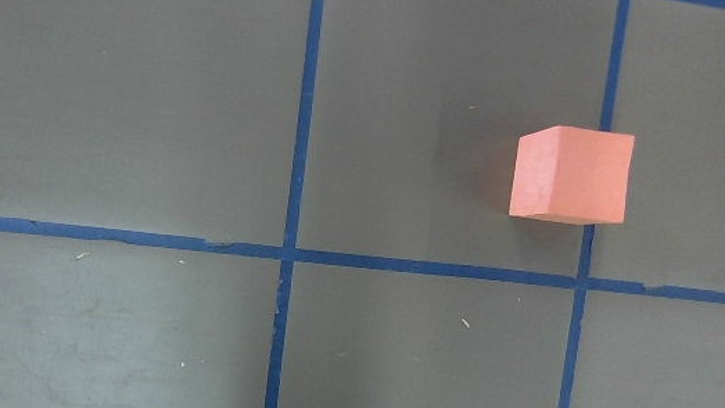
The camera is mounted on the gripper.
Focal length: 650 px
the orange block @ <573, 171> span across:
7.8 cm
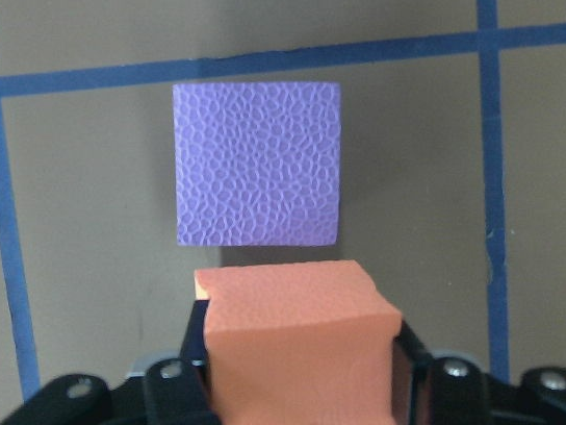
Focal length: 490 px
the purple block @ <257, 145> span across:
5.3 cm
